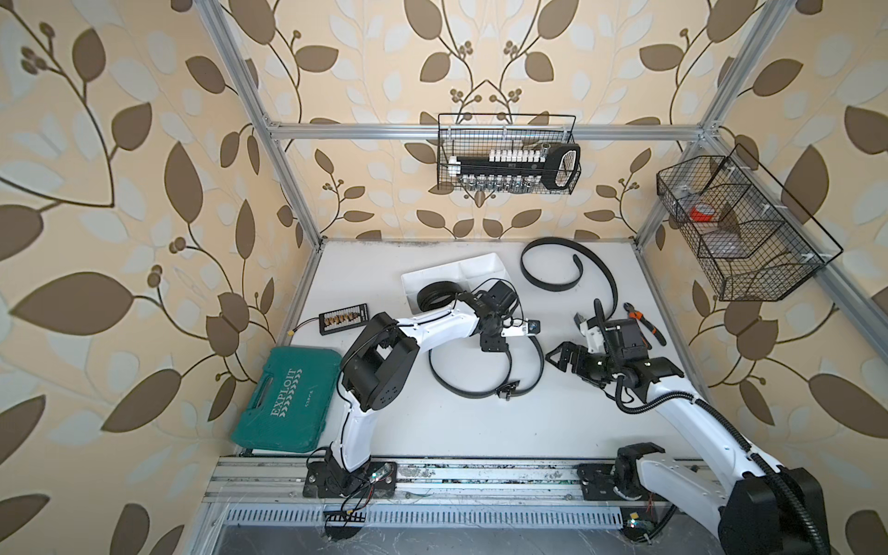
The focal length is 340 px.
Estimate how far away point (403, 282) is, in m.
1.018
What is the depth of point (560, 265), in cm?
116.7
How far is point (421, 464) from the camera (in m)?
0.787
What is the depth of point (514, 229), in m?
1.221
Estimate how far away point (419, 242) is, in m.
1.235
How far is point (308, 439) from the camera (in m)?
0.771
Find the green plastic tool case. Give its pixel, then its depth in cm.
(292, 417), 80.3 cm
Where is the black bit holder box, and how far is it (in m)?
(355, 317), 1.015 m
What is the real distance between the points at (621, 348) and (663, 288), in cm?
63.9
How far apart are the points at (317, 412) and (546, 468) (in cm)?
55.1
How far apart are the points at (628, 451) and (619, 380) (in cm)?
17.7
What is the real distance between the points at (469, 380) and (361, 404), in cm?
42.4
